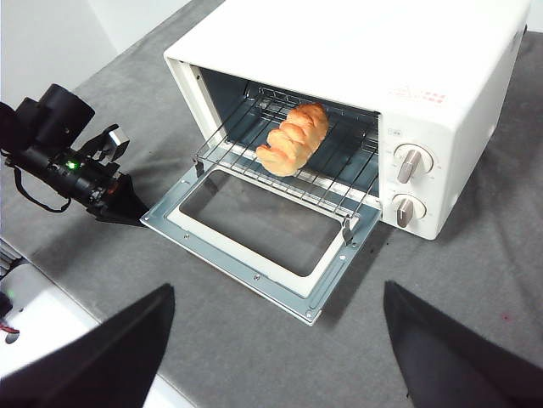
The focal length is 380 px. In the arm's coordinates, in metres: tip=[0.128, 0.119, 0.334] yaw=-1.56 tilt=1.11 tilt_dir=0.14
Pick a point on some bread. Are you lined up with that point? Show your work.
Bread: pixel (293, 138)
Going straight down, the gripper lands: below the image
Gap right in the image ≈ -0.028 m
Gap up in the image ≈ 0.295 m
Image right, in the arm's axes = (cos(yaw), sin(yaw)) = (cos(-1.56), sin(-1.56)) = (0.011, -1.000)
Image up, in the arm's axes = (-sin(yaw), cos(yaw)) = (1.000, 0.011)
Move = gap right × image right + gap up × image up = -0.028 × (0.011, -1.000) + 0.295 × (1.000, 0.011) = (0.295, 0.031) m
Goal = tip + move = (0.128, 0.119) + (0.295, 0.031) = (0.423, 0.150) m
Distance to move = √(0.295² + 0.031²) = 0.297 m
Lined up (within 0.02 m)? 0.297 ≥ 0.02, so no
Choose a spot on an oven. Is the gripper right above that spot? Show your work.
Oven: pixel (355, 51)
Going straight down, the gripper lands: below the image
Gap right in the image ≈ 0.055 m
Gap up in the image ≈ 0.320 m
Image right, in the arm's axes = (cos(yaw), sin(yaw)) = (cos(-1.56), sin(-1.56)) = (0.011, -1.000)
Image up, in the arm's axes = (-sin(yaw), cos(yaw)) = (1.000, 0.011)
Move = gap right × image right + gap up × image up = 0.055 × (0.011, -1.000) + 0.320 × (1.000, 0.011) = (0.321, -0.051) m
Goal = tip + move = (0.128, 0.119) + (0.321, -0.051) = (0.449, 0.068) m
Distance to move = √(0.321² + (-0.051)²) = 0.325 m
Lined up (within 0.02 m)? 0.325 ≥ 0.02, so no
